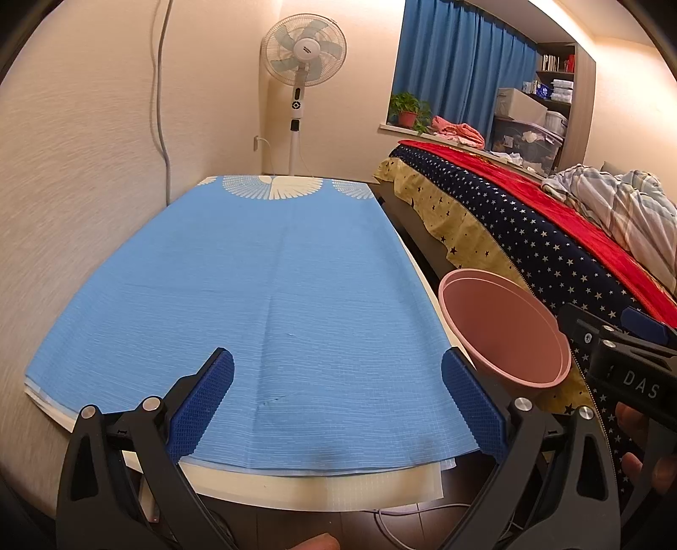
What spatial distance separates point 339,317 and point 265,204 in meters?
0.349

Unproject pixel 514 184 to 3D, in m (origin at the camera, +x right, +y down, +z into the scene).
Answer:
(0.442, -0.232, 0.520)

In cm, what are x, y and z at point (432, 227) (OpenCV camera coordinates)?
(28.7, -15.1, 75.5)

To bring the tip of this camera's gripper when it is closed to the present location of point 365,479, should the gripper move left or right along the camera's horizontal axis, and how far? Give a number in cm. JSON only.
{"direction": "right", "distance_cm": 1.9}

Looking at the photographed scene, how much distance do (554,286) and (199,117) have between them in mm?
869

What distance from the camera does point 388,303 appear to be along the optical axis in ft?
1.011

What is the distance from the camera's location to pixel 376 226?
0.461 metres

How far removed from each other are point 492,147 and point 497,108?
43.1cm

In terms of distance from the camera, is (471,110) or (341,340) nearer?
(341,340)

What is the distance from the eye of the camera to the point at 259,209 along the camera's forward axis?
499 millimetres

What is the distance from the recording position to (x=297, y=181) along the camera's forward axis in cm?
64.5

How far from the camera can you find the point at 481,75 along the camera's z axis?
169.1cm

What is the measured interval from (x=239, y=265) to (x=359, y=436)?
25.8 centimetres

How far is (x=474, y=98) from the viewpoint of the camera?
1.855 m

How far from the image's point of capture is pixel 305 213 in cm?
49.8

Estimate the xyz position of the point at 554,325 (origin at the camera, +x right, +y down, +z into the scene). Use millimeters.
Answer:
(369, 84, 329)

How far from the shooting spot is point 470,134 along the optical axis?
157.6 centimetres

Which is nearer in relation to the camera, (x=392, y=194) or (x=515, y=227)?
(x=515, y=227)

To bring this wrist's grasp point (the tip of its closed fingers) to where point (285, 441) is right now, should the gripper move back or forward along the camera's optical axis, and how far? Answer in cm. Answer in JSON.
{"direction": "forward", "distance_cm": 3.0}

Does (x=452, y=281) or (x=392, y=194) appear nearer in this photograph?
(x=452, y=281)

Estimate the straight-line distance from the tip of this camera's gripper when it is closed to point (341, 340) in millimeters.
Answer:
124

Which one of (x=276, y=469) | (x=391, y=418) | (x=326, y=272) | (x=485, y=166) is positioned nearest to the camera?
(x=276, y=469)

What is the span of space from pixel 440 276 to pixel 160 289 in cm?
70.5

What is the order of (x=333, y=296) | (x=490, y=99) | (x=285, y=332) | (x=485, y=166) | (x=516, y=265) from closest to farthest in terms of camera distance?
1. (x=285, y=332)
2. (x=333, y=296)
3. (x=516, y=265)
4. (x=485, y=166)
5. (x=490, y=99)

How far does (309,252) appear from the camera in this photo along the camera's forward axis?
380mm

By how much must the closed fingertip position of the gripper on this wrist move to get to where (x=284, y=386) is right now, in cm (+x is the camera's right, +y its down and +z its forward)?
(-4.5, 5.6, 7.0)

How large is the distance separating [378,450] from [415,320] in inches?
6.21
